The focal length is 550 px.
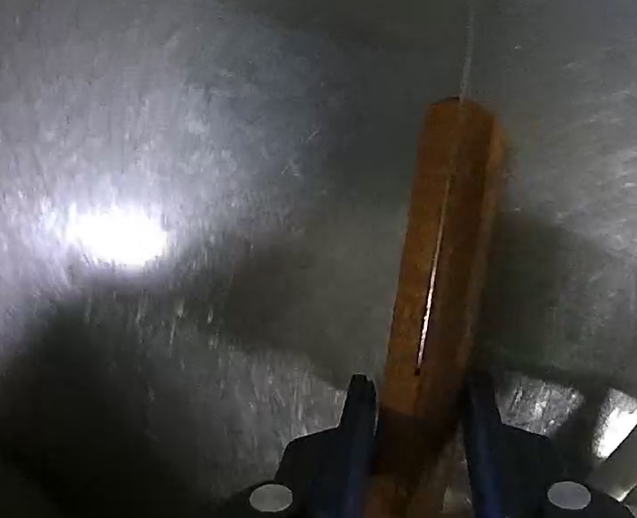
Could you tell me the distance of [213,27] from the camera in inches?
8.22

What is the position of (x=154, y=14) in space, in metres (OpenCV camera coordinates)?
(-0.076, -0.105, 0.221)

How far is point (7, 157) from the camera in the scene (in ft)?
0.888

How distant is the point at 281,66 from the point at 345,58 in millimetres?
26

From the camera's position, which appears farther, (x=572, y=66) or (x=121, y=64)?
(x=121, y=64)

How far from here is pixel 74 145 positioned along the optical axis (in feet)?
0.810

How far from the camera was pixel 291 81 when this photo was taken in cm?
19.7

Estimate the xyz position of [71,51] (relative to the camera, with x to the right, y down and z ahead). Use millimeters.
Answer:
(-128, -100, 246)

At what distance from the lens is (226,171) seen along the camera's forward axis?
0.210m

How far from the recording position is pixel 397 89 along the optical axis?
180 millimetres

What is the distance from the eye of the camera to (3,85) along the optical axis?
274mm

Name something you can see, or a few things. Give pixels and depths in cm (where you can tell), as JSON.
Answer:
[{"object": "brown wooden handle", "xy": [440, 247]}, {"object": "steel table", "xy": [74, 130], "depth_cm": 24.7}]

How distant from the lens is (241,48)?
20.4 centimetres

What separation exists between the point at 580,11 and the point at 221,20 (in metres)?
0.137

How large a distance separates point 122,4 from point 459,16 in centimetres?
15.7

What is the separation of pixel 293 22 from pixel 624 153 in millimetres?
127
